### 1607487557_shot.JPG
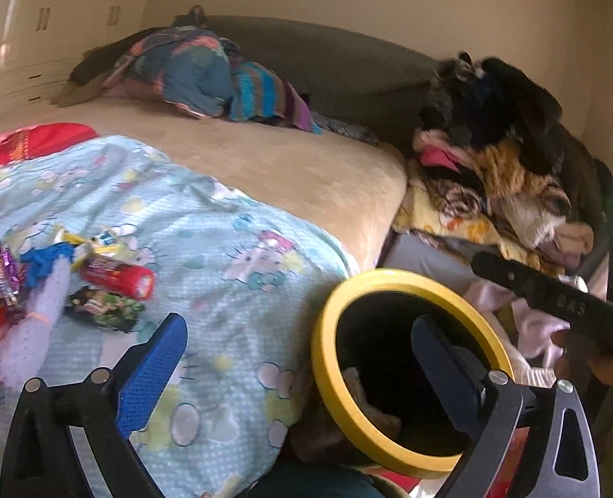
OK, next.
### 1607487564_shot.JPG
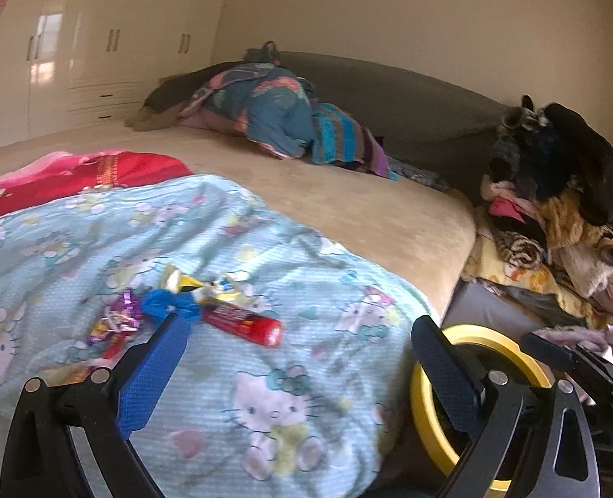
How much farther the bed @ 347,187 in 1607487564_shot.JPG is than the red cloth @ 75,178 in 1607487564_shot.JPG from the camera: 17.1in.
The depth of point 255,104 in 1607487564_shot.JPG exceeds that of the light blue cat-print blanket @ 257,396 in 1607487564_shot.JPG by 27.9in.
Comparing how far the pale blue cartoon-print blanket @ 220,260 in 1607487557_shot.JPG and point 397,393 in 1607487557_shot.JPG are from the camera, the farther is point 397,393 in 1607487557_shot.JPG.
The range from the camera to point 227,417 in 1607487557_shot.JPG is 7.2in.
